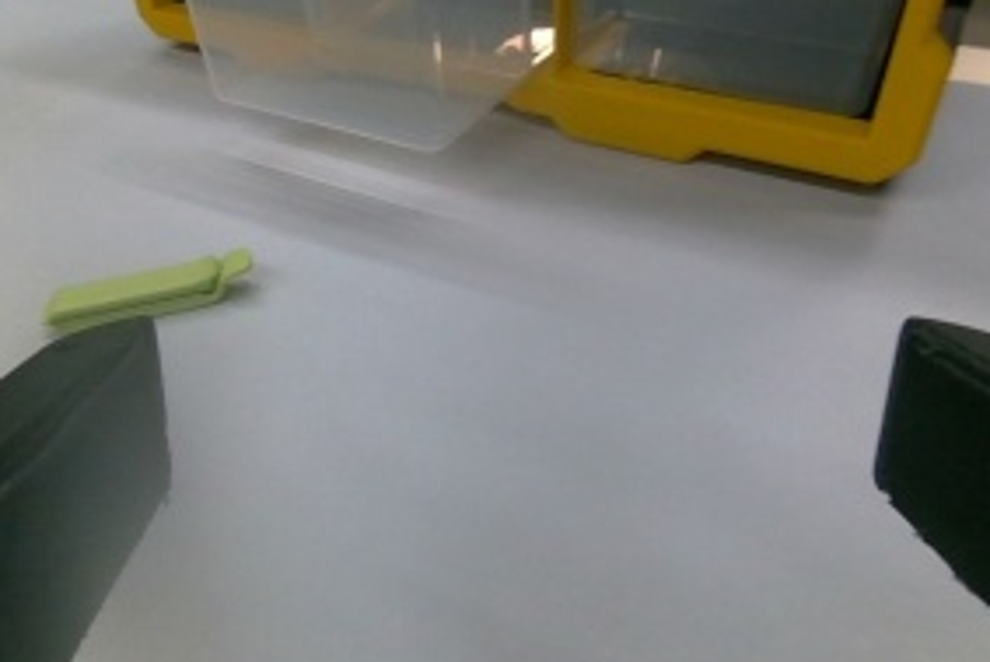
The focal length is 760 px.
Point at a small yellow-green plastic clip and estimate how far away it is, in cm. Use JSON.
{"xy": [169, 288], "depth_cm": 23.9}
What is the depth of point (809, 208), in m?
0.263
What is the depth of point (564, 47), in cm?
30.6
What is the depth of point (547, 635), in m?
0.154
